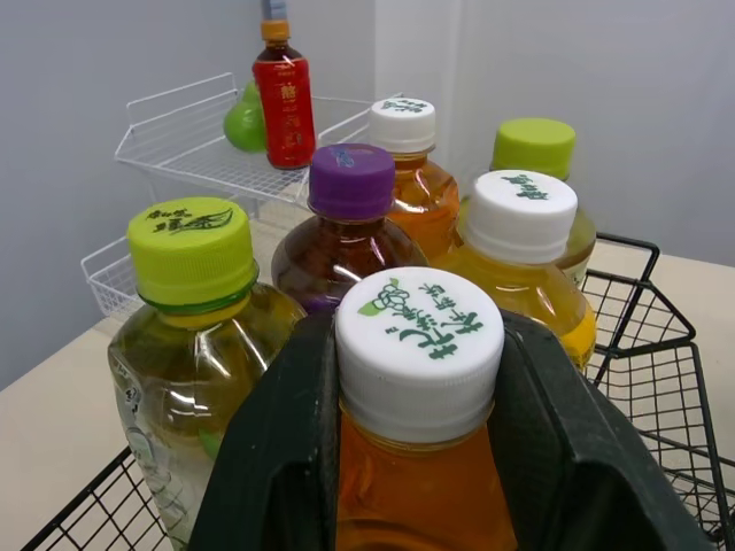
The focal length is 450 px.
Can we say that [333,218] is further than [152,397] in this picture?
Yes

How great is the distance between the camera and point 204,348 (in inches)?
4.84

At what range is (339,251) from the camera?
0.164 m

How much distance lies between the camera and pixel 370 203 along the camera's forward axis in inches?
6.07

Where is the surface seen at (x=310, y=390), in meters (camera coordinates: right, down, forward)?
(-0.009, 0.017, 0.066)

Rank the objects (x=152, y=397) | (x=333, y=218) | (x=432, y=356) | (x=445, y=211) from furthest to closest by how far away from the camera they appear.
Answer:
(x=445, y=211)
(x=333, y=218)
(x=152, y=397)
(x=432, y=356)

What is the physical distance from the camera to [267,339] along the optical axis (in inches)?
5.09

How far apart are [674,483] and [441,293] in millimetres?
395

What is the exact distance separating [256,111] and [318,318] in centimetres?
50.6

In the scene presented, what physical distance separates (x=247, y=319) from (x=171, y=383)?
26 millimetres

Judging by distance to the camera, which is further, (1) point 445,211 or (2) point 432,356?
(1) point 445,211

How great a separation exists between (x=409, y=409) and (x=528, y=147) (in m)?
0.131

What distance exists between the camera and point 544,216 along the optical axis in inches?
4.52

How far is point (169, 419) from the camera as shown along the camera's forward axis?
12.2 cm

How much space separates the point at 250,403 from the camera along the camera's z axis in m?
0.065

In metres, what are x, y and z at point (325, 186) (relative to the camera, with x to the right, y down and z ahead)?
(-0.015, -0.030, 0.152)

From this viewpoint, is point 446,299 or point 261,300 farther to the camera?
point 261,300

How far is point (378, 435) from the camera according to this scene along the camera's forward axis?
0.270 feet

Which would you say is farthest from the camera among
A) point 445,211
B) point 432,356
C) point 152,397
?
point 445,211

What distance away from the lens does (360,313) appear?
0.084m

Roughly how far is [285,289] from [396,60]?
0.873 m

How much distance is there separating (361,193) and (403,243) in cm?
3.2

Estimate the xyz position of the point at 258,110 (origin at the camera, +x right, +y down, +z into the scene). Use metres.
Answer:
(-0.132, -0.196, 0.533)
